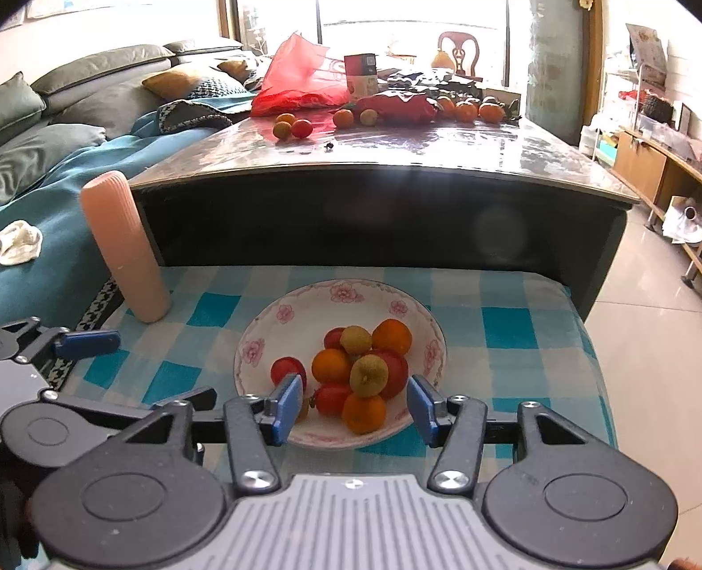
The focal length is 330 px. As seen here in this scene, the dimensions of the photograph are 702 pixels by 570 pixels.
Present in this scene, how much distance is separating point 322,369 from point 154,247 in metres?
0.35

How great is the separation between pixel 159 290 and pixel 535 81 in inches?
112.06

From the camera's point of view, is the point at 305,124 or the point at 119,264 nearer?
the point at 119,264

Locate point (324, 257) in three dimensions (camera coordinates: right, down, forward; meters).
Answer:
(-0.032, -0.033, 0.397)

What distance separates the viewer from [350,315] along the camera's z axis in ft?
1.09

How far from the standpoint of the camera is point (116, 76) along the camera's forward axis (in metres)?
0.90

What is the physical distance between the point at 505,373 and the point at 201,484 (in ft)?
0.93

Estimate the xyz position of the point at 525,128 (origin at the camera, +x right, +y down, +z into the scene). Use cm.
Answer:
(32.2, -29.6, 50.4)

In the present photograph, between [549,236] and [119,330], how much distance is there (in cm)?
53.6

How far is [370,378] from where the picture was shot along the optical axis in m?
0.21

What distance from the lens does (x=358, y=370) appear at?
0.716 feet

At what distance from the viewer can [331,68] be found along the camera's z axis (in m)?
0.61

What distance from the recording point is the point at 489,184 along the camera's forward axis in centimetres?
29.7

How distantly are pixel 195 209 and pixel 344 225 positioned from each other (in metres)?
0.19

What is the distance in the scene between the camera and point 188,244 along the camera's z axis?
0.42m

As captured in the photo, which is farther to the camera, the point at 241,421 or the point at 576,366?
the point at 576,366

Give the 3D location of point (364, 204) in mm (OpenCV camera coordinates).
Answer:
(14, -84, 340)

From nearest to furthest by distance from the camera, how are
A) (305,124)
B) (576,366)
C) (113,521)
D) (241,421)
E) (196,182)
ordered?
1. (113,521)
2. (241,421)
3. (576,366)
4. (196,182)
5. (305,124)

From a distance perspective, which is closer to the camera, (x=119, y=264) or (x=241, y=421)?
(x=241, y=421)

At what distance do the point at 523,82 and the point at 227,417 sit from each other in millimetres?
2924

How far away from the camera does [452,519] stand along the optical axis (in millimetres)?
43

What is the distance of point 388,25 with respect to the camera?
2401mm

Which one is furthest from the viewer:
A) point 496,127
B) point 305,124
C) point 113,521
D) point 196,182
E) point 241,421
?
point 496,127
